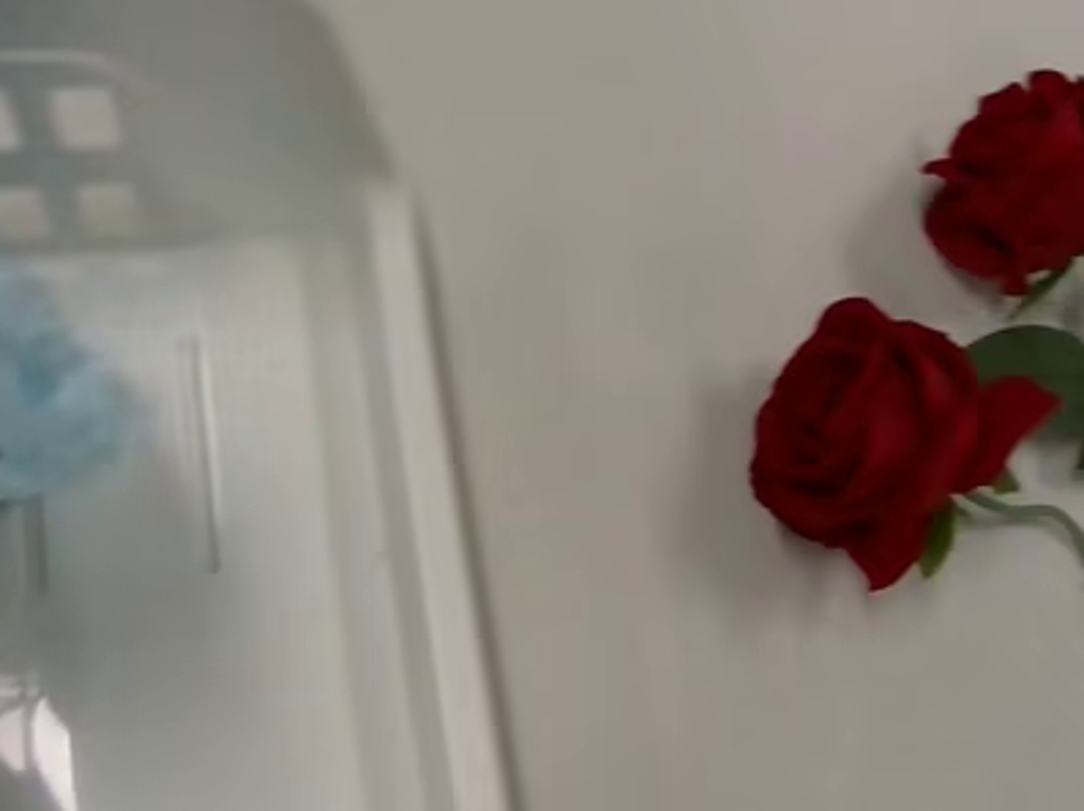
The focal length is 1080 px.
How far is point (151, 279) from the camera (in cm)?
33.3
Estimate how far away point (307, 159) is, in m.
0.32
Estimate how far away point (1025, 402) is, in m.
0.34
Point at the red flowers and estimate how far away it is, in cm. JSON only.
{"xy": [875, 432], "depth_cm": 32.0}
